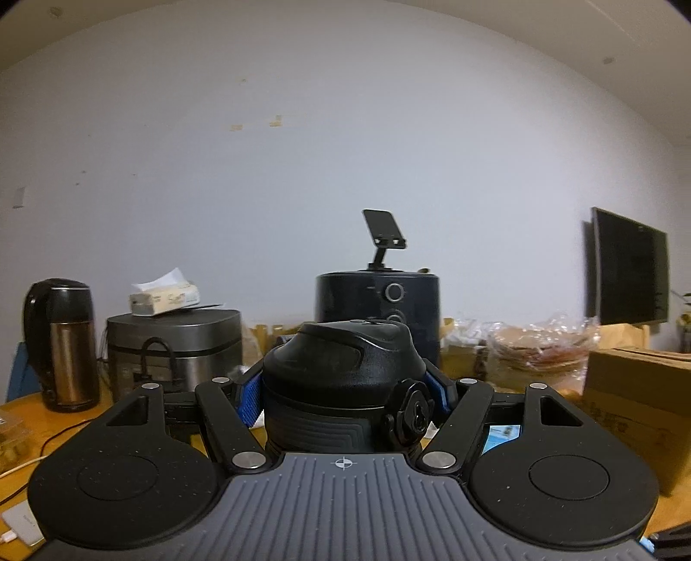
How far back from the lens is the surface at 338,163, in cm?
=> The range from the camera to the surface at 338,163 is 102.4 centimeters.
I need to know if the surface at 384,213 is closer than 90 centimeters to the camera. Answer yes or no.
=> Yes
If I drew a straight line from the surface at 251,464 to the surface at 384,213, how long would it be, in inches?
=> The straight-line distance between the surface at 251,464 and the surface at 384,213 is 25.8 inches.
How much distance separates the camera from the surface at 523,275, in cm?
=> The surface at 523,275 sits 113.4 centimeters from the camera.
